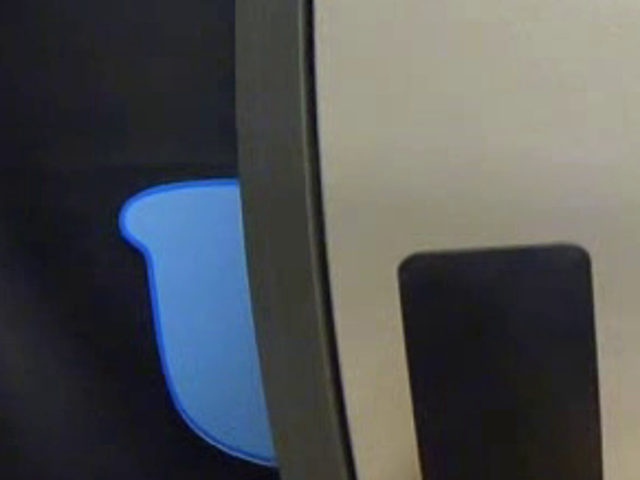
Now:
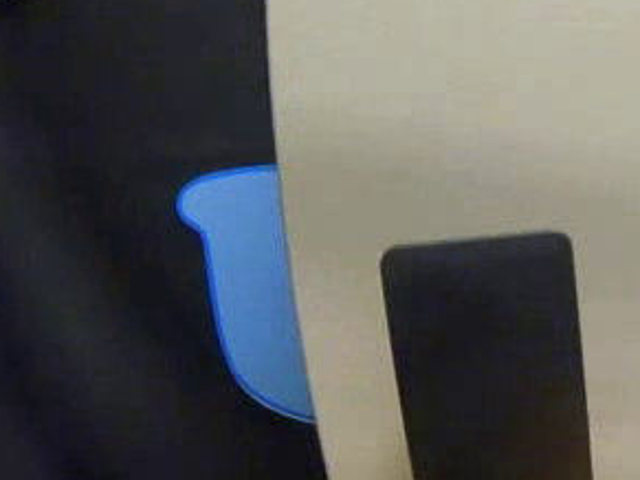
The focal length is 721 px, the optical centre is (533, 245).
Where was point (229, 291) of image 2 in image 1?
[173, 315]
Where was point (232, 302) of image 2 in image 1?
[175, 327]
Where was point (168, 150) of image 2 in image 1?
[114, 158]
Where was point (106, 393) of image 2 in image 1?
[42, 420]
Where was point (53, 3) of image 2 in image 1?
out of view
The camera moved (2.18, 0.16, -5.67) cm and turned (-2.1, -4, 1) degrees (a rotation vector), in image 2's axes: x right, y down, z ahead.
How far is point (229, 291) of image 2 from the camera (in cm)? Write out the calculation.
Match in image 1: (173, 315)
Lens distortion: too large to triangulate
Estimated depth ~ 66.1 cm
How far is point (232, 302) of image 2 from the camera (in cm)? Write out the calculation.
Match in image 1: (175, 327)
Lens distortion: too large to triangulate
Estimated depth ~ 66.2 cm
